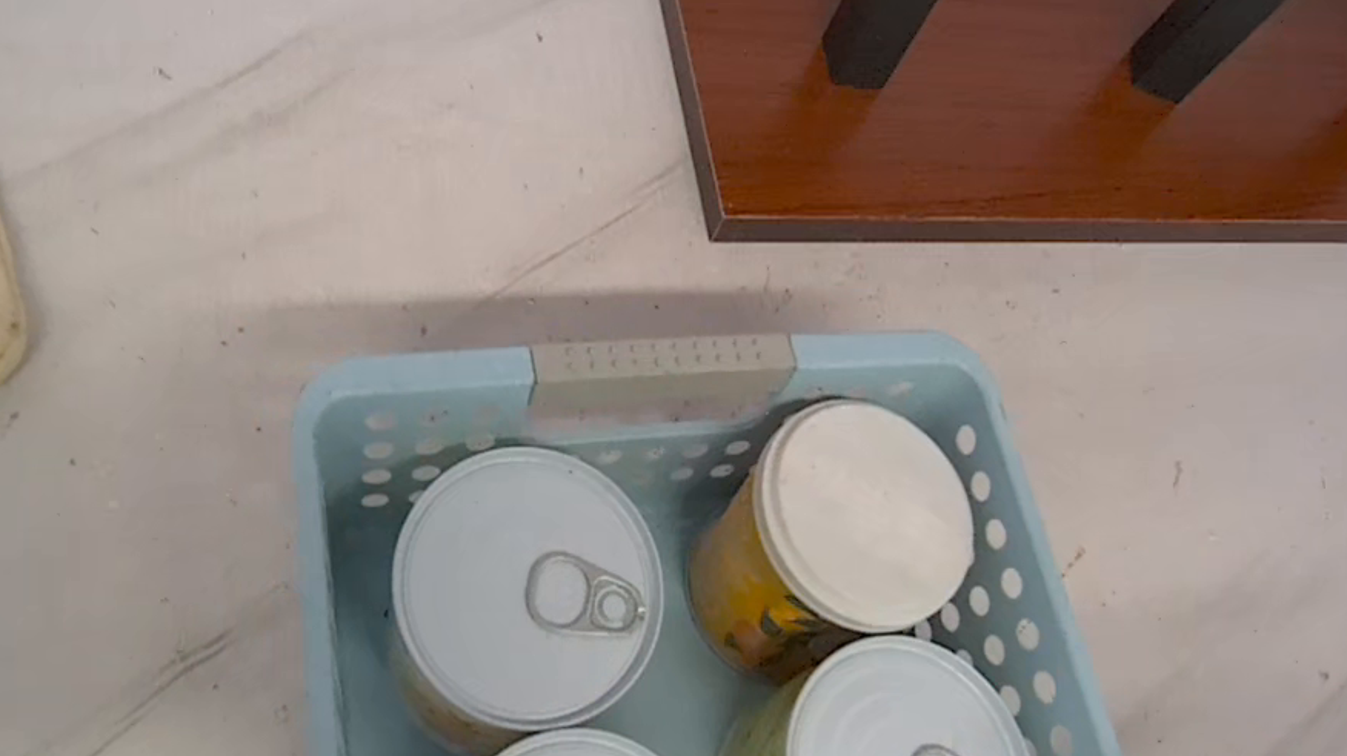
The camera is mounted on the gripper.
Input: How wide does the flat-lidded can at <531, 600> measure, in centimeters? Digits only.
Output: 7.6
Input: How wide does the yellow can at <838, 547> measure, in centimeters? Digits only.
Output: 6.2
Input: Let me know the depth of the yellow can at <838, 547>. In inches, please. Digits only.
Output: 11.5
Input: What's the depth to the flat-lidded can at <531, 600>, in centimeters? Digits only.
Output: 28.3
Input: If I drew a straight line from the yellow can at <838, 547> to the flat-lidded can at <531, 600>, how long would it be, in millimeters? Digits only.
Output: 88
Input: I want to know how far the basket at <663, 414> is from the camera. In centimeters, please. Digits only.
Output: 31.1
